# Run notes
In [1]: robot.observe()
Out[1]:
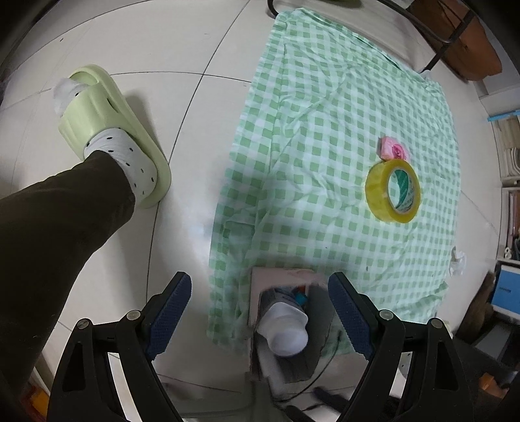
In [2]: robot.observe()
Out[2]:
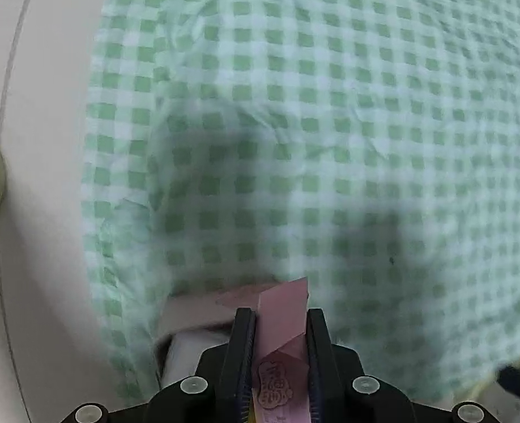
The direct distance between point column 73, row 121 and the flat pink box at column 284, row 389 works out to 9.6 inches.
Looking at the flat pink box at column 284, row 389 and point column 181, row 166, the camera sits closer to the flat pink box at column 284, row 389.
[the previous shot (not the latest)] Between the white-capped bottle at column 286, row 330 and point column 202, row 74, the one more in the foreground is the white-capped bottle at column 286, row 330.
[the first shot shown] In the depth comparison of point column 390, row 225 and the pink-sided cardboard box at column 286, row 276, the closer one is the pink-sided cardboard box at column 286, row 276.
